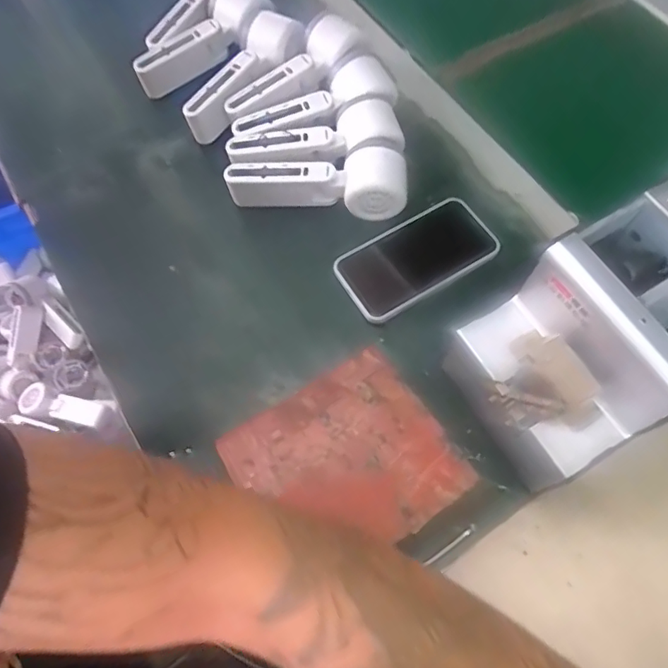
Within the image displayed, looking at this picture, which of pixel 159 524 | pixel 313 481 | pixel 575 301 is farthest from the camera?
pixel 313 481

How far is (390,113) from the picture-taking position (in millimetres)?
494

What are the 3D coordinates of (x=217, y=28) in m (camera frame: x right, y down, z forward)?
(-0.116, -0.305, 0.533)

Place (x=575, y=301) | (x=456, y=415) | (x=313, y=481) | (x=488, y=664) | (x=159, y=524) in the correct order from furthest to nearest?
(x=456, y=415) > (x=313, y=481) > (x=575, y=301) > (x=488, y=664) > (x=159, y=524)

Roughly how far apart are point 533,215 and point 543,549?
282 millimetres

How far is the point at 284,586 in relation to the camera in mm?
238

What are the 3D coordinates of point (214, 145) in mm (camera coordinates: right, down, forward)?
(-118, -186, 529)

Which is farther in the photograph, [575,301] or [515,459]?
[515,459]

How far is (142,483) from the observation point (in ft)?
0.770

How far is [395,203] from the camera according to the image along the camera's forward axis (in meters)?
0.488

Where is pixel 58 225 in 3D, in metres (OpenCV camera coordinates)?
(-0.247, -0.098, 0.487)

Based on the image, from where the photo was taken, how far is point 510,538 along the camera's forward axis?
39.8 centimetres

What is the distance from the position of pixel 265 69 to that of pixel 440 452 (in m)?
0.396

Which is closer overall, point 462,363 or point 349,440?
point 349,440

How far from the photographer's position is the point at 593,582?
1.268 ft

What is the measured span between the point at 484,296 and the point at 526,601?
0.235 meters

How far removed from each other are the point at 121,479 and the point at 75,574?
3.9 cm

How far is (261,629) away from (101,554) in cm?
8.2

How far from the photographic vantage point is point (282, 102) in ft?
1.686

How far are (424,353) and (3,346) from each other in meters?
0.753

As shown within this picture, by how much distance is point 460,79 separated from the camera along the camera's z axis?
55.7 centimetres

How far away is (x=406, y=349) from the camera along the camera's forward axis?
1.494 feet
